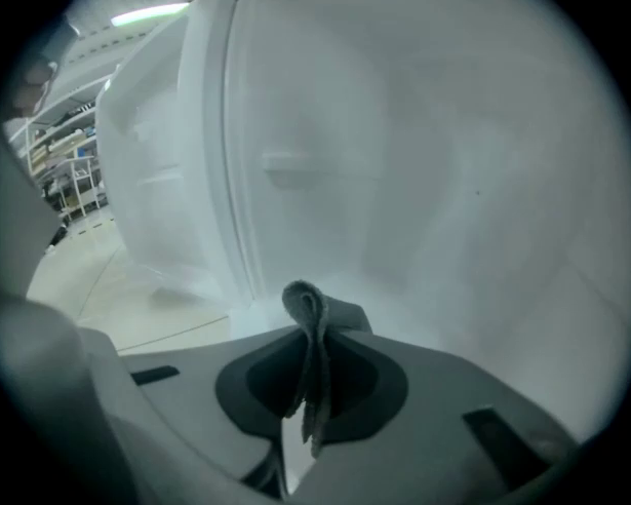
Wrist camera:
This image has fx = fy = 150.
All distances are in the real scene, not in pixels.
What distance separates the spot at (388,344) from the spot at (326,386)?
0.05 m.
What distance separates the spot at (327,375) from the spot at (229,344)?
0.06 m.
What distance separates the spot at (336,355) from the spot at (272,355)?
0.04 m.
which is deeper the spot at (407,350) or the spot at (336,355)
The spot at (336,355).
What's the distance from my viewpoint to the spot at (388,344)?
0.07 m.
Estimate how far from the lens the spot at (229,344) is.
0.07 m.
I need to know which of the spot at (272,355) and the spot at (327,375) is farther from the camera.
The spot at (327,375).
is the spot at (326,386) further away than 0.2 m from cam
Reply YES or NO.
NO.
